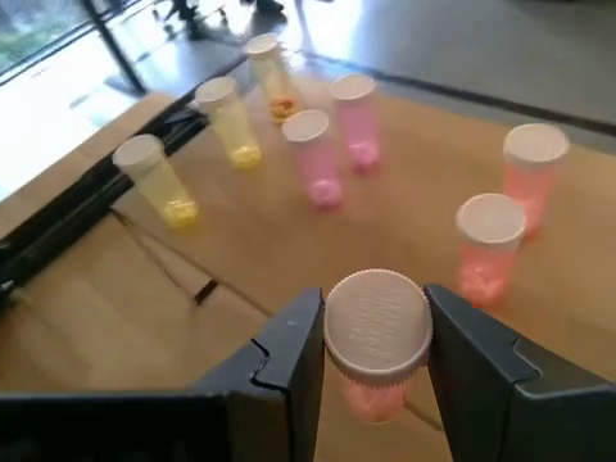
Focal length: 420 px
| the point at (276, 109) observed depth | 13 in |
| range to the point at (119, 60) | 94 in |
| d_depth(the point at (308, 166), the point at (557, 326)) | 2 in |
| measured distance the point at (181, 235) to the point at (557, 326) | 9 in |
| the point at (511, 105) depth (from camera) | 67 in |
